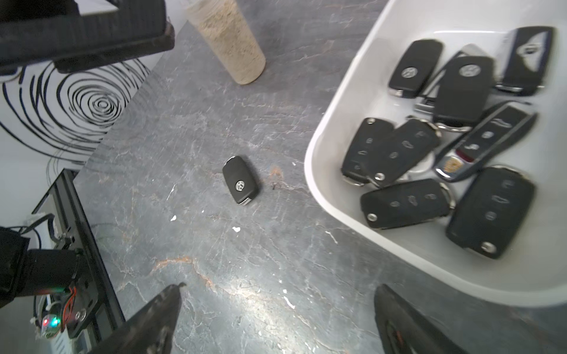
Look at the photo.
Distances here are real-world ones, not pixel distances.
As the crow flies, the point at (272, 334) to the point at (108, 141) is 53 cm.
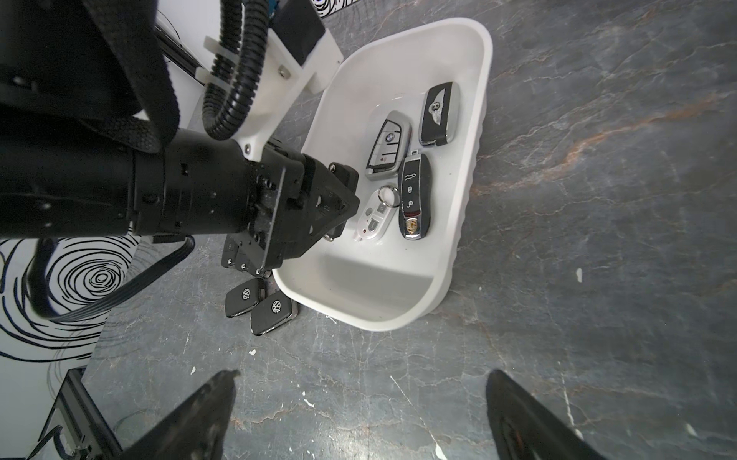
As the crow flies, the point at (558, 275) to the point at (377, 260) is 14 cm.
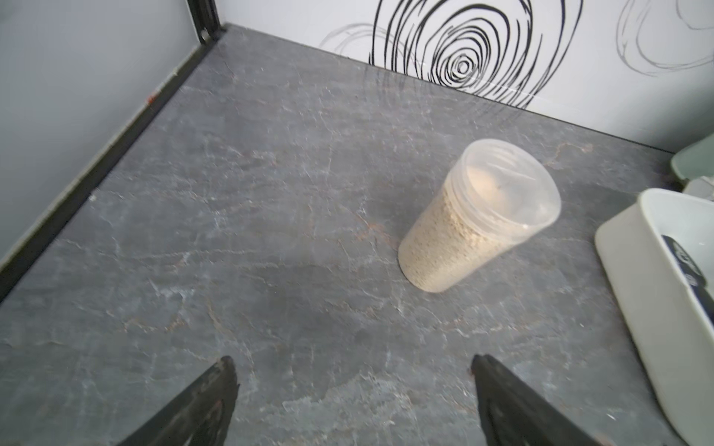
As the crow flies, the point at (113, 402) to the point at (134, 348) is 3 cm.
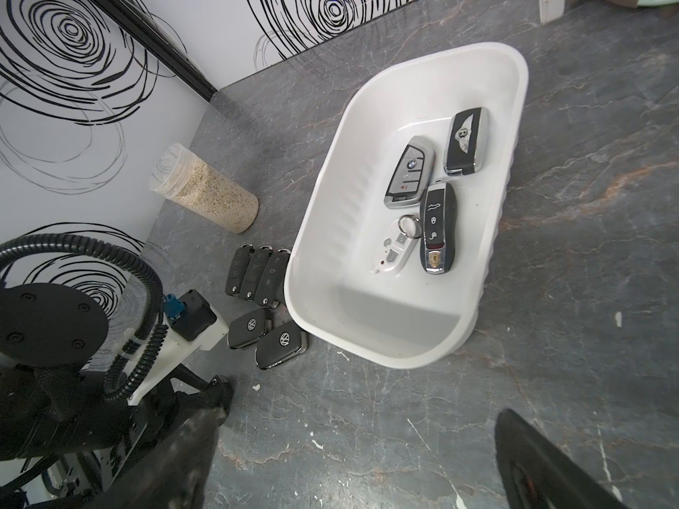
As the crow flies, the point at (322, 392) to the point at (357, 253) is 13 cm.
